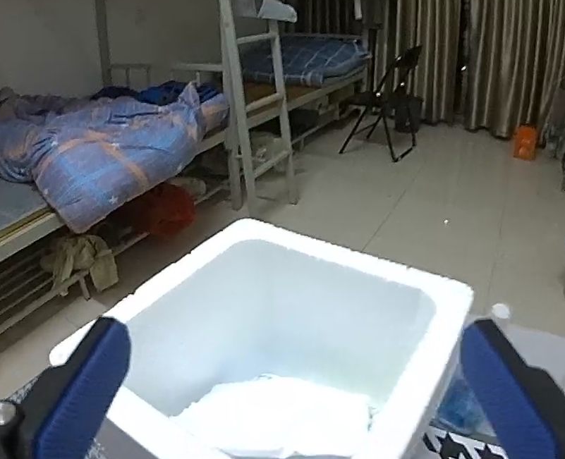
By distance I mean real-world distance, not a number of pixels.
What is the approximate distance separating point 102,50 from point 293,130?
1.433 metres

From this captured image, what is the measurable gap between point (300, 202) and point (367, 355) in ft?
6.789

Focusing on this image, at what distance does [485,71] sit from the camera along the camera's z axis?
3115mm

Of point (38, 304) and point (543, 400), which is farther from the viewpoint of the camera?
point (38, 304)

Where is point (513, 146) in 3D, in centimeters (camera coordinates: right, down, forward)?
(178.1, -62.2, 296.1)

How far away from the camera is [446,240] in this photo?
1.952 metres

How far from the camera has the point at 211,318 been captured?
289 millimetres

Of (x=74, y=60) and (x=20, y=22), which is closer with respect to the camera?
(x=20, y=22)

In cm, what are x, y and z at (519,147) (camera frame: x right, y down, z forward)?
(176.0, -58.7, 283.1)

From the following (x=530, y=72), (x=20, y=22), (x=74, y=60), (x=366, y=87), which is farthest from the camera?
(x=366, y=87)

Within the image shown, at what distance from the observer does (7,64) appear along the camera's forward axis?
1.783 m

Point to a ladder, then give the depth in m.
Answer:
(233,76), 1.723 m

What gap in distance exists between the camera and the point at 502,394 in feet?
0.282

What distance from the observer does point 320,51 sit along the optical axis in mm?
3242

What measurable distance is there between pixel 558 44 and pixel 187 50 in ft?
9.534

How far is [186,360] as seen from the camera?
278 mm

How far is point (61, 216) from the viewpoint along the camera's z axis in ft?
4.178

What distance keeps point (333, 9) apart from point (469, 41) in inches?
49.31

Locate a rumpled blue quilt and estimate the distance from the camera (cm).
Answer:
(96,144), 131.3 cm
